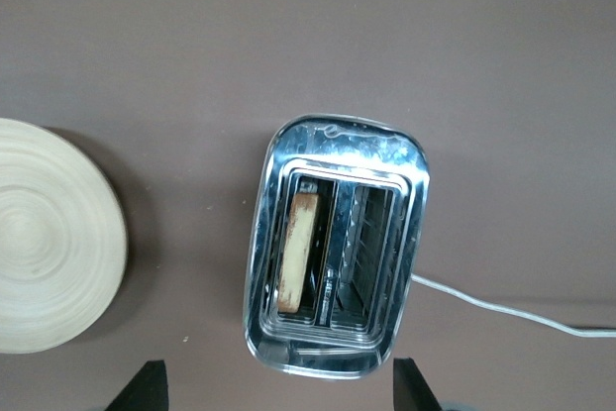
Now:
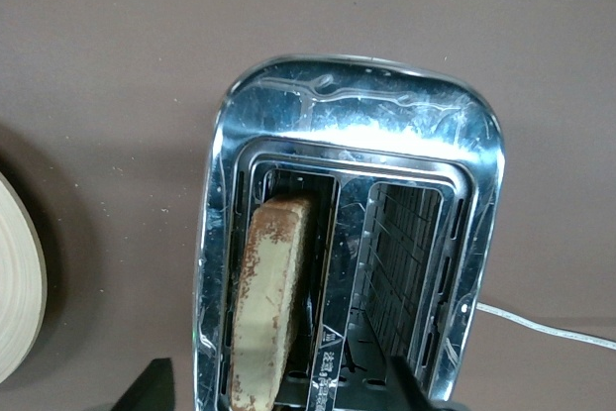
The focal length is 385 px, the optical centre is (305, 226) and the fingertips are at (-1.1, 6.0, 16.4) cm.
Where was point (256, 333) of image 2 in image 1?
[294, 256]
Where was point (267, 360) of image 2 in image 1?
[299, 271]
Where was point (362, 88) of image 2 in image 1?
[351, 133]
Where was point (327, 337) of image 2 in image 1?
[328, 274]
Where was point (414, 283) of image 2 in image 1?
[380, 247]
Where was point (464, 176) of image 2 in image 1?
[407, 183]
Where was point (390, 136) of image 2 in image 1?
[366, 159]
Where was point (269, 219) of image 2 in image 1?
[302, 200]
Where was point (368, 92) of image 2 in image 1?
[354, 135]
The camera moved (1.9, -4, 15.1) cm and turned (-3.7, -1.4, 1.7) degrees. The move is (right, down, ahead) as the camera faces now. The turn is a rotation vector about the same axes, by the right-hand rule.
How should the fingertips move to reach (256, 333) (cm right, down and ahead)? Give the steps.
Match in image 1: (294, 256)
Lens distortion: small
Corrected for the turn = (294, 256) rotated by (3.7, 1.4, -1.7) degrees = (304, 231)
Disparity in y = 231 - 333 = -102 px
Pixels from centre = 231 - 226 = 5 px
Depth = (focal length * move down - pixels from centre * move ahead) / disparity = (385 * (-4) - 5 * 15.1) / (-102) = (-1540 - 75.5) / (-102) = -1615.5 / (-102) = 15.8 cm
Right of the camera = (x - centre x) * depth / focal length = (256 - 305) * 15.8 / 385 = -2.0 cm
Down from the camera = (y - centre y) * depth / focal length = (333 - 226) * 15.8 / 385 = 4.4 cm
Offset = (right, down, depth) - fingertips = (-2.0, 4.4, 15.8) - (-1.1, 6.0, 16.4) = (-0.9, -1.6, -0.6) cm
Is that point where the fingertips would close? maybe
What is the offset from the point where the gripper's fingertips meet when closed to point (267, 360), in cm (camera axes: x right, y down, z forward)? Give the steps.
Match in image 1: (299, 271)
Lens distortion: small
Corrected for the turn = (299, 271) rotated by (3.7, 1.4, -1.7) degrees = (309, 246)
Disparity in y = 246 - 360 = -114 px
Pixels from centre = 246 - 226 = 20 px
Depth = (focal length * move down - pixels from centre * move ahead) / disparity = (385 * (-4) - 20 * 15.1) / (-114) = (-1540 - 302) / (-114) = -1842 / (-114) = 16.2 cm
Right of the camera = (x - centre x) * depth / focal length = (267 - 305) * 16.2 / 385 = -1.6 cm
Down from the camera = (y - centre y) * depth / focal length = (360 - 226) * 16.2 / 385 = 5.6 cm
Offset = (right, down, depth) - fingertips = (-1.6, 5.6, 16.2) - (-1.1, 6.0, 16.4) = (-0.5, -0.4, -0.2) cm
Is that point where the fingertips would close? yes
